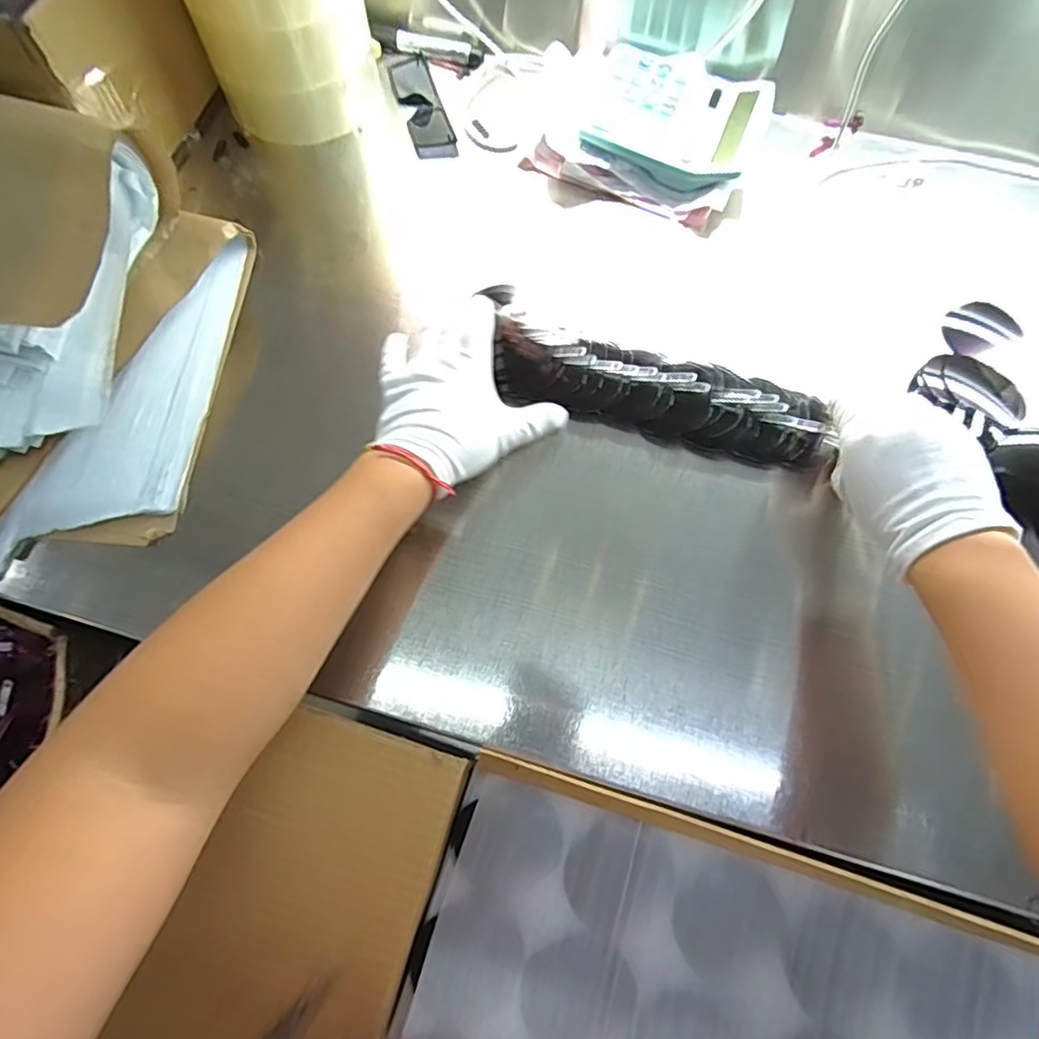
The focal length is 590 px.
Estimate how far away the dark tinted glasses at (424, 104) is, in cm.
54.7
